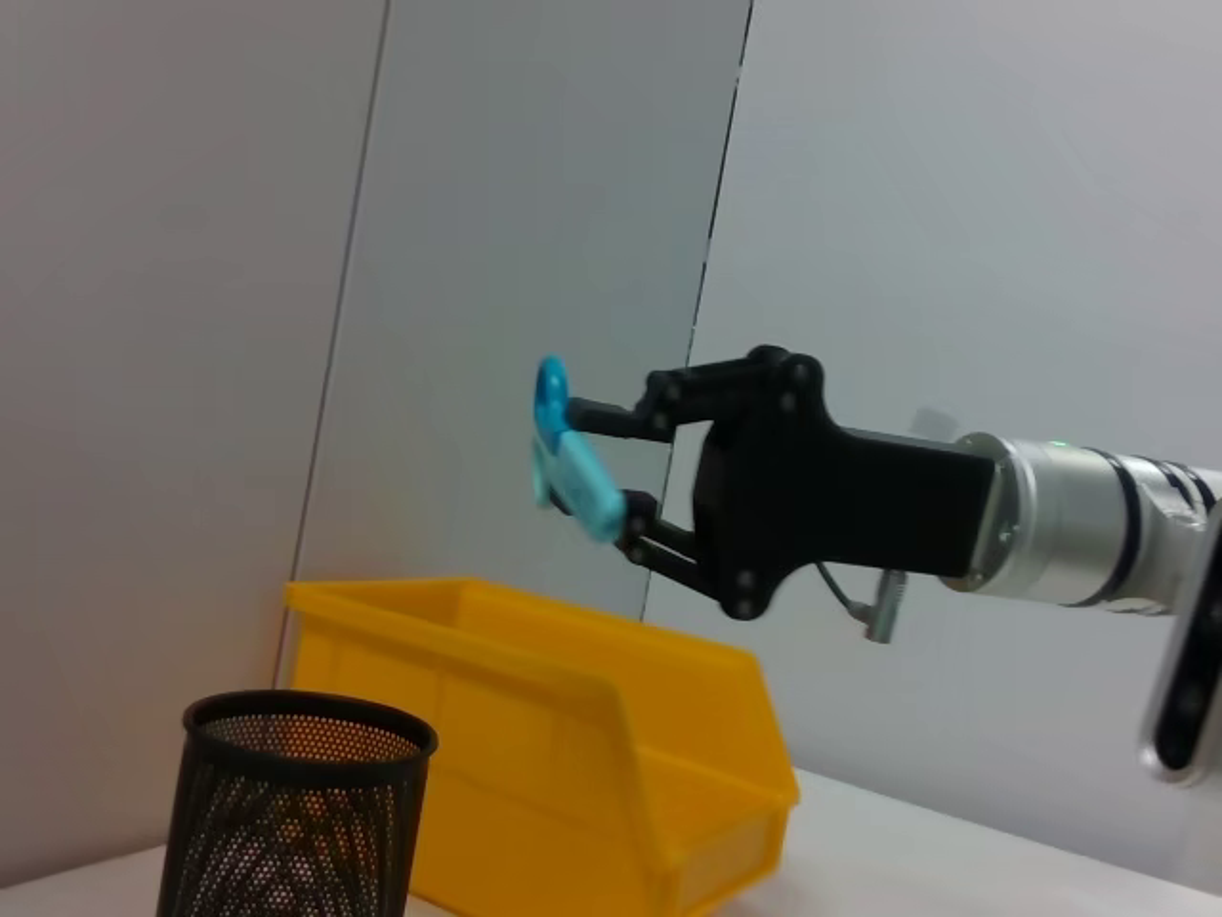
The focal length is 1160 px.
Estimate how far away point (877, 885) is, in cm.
63.4
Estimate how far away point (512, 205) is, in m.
0.690
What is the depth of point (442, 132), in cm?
62.4
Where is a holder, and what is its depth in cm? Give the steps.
Position in the image: (294, 803)
Edge pixels: (174, 795), (416, 829)
Span in pixels = sqrt((416 - 174)**2 + (829 - 795)**2) = 244 px
Real span ~ 7.6 cm
Depth = focal length * real span / span in pixels = 1160 * 7.6 / 244 = 36.1 cm
